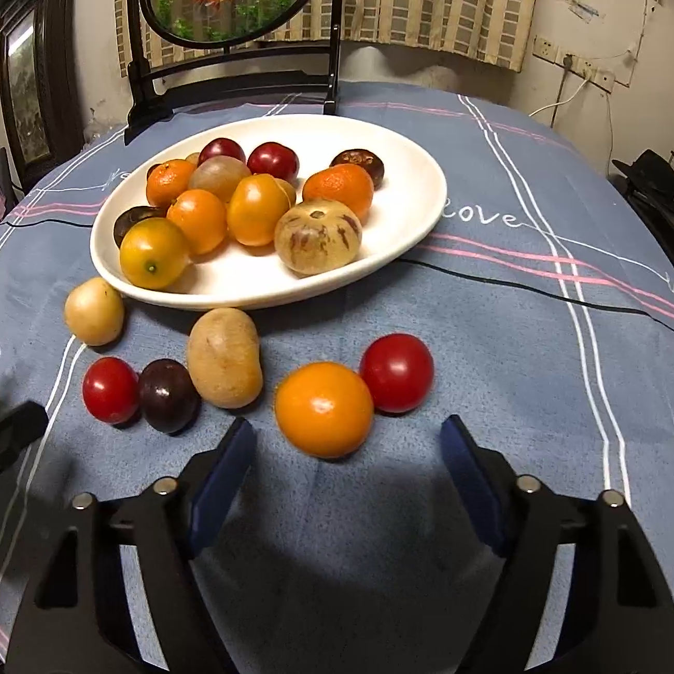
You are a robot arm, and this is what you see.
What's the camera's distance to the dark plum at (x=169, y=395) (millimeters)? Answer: 112 mm
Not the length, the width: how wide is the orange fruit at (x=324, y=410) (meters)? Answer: 0.034 m
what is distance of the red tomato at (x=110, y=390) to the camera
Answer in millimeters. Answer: 110 mm
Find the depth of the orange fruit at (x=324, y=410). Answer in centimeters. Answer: 10.2 cm
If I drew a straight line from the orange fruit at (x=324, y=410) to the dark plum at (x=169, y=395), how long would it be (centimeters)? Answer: 6.4 cm
